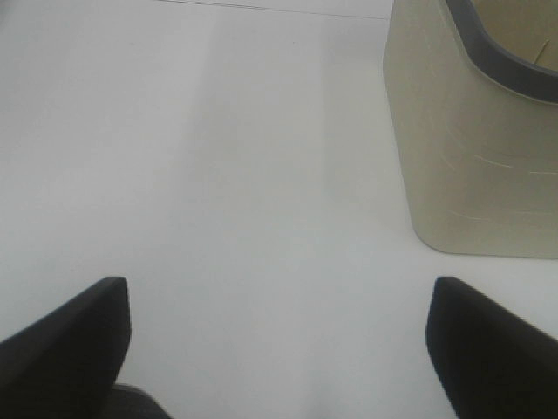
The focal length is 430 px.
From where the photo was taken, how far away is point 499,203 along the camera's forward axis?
331 mm

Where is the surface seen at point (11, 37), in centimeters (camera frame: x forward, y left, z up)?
(61.0, 37.0, 21.7)

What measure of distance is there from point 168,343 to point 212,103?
29.2 cm

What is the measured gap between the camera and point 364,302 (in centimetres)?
36.7

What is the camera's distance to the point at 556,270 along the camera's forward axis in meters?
0.388

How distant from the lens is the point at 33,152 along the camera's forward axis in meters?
0.472

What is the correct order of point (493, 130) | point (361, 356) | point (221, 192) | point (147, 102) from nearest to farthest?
1. point (493, 130)
2. point (361, 356)
3. point (221, 192)
4. point (147, 102)

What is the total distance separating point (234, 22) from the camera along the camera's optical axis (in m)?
0.642

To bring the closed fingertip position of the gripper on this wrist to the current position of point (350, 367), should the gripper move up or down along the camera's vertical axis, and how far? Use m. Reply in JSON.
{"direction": "down", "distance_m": 0.101}

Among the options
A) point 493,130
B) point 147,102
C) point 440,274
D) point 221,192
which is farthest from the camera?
point 147,102

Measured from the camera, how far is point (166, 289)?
0.373 metres

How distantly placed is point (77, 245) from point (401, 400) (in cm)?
30.1

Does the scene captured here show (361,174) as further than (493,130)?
Yes

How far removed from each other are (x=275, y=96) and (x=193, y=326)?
29.9 centimetres

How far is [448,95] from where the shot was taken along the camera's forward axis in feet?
1.039

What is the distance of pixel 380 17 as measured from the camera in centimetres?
65.3

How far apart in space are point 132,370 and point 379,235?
23.8 cm

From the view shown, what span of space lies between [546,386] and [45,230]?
425 mm

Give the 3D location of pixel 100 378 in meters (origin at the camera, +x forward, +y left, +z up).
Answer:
(0.103, 0.042, -0.043)

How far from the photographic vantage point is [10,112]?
513 mm

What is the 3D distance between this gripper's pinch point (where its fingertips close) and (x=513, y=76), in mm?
207

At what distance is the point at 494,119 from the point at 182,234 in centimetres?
27.4

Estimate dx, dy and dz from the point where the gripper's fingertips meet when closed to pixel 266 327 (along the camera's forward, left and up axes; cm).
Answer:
(23.2, 1.1, -7.6)

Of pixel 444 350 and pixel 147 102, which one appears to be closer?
pixel 444 350

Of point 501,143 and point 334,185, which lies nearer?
point 501,143

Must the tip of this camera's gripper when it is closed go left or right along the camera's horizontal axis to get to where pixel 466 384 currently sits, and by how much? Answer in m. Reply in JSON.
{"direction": "right", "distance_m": 0.043}

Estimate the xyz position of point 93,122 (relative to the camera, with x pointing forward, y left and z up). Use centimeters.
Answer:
(50.3, 21.2, 8.2)
